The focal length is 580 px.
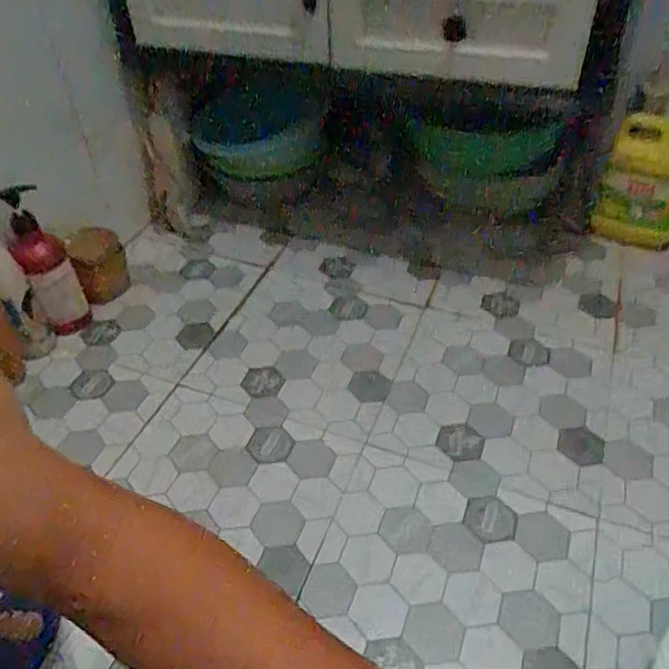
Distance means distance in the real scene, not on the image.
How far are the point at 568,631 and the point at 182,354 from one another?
64.8cm

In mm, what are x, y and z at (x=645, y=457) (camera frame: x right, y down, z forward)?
(411, 163, 772)

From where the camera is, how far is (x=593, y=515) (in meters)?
0.708

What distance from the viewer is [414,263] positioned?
103.3cm

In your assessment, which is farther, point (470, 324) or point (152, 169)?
point (152, 169)

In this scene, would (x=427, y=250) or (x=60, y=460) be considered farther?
(x=427, y=250)

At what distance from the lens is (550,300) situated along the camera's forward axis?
102.7 cm

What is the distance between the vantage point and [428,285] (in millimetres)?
1036

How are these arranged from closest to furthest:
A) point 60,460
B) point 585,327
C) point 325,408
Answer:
point 60,460 → point 325,408 → point 585,327

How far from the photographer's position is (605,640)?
608mm

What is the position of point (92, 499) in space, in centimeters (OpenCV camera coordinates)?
(-13.9, 9.5, 33.3)

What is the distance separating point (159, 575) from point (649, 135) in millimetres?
958

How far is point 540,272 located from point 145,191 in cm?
77.0

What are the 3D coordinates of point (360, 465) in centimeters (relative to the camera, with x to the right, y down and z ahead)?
(3.5, 17.4, 77.4)

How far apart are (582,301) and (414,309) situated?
31.8 cm

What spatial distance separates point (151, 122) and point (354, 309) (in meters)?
0.515

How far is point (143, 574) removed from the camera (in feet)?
1.078

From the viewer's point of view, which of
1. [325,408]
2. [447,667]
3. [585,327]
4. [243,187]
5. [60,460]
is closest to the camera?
[60,460]

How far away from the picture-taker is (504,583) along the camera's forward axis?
0.650 metres

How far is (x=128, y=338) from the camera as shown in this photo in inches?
36.98

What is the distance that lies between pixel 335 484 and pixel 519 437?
0.262 m

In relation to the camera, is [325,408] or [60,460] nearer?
[60,460]

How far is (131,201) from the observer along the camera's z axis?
3.765 ft
